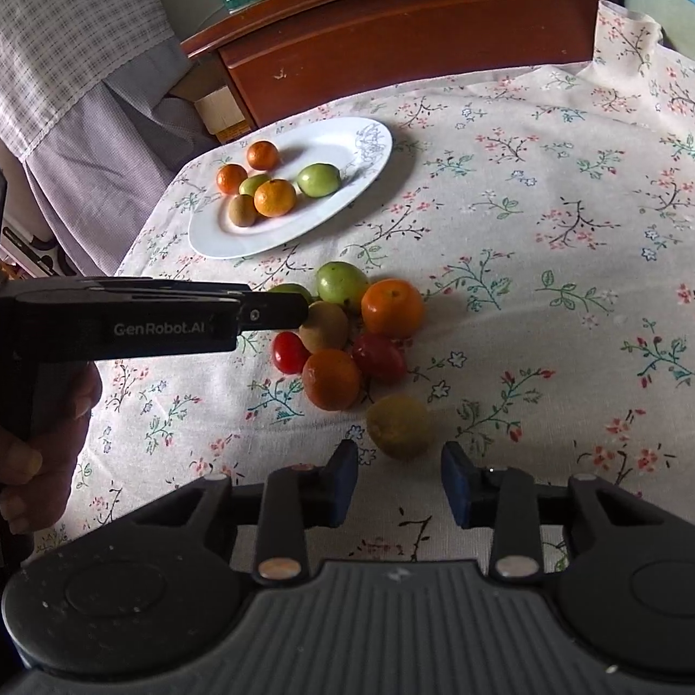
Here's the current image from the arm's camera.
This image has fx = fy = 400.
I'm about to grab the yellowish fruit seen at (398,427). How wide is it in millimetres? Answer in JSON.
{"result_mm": 27}
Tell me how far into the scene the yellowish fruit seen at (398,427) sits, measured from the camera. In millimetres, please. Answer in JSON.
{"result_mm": 166}
